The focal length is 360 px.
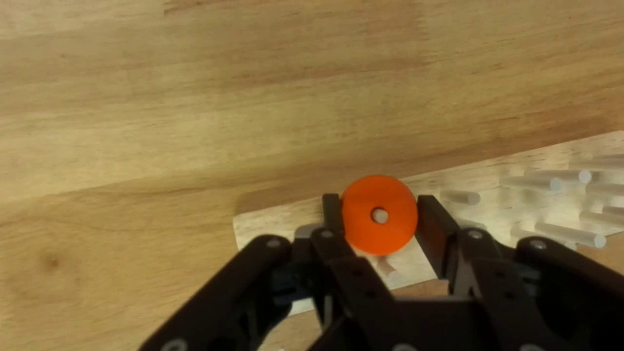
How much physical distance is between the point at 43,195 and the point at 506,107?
0.24m

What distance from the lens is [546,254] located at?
11.3 centimetres

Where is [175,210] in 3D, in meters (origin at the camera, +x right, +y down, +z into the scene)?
(-0.069, 0.016, 0.178)

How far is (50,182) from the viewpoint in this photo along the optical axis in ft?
0.56

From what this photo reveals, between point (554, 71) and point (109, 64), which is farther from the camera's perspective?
point (554, 71)

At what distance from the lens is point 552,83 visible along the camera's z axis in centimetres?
19.9

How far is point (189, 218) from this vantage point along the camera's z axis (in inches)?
7.04

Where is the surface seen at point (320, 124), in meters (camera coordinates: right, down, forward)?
(0.003, -0.028, 0.185)

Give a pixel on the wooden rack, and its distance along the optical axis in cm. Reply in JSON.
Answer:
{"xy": [263, 221], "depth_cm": 17.6}

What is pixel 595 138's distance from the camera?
193 millimetres

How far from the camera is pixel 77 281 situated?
0.17 metres

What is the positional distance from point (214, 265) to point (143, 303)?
0.04m

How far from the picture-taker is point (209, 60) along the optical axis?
0.590 ft

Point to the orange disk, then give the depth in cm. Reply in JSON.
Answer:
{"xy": [380, 237], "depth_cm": 15.9}

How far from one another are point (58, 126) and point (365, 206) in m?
0.15

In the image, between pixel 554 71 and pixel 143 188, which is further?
pixel 554 71

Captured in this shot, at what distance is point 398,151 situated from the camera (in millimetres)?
190

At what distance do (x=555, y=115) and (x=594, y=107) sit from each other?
0.96 inches
